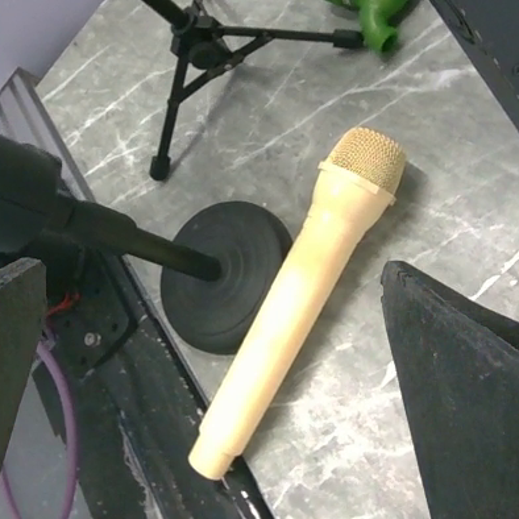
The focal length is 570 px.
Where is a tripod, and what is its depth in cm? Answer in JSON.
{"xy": [200, 50], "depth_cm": 42.5}
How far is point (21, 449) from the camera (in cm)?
47.1
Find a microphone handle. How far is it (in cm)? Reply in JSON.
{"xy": [328, 236], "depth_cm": 33.7}
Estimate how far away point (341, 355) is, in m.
0.35
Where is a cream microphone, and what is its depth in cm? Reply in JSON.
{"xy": [364, 166], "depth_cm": 32.9}
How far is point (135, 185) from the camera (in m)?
0.51
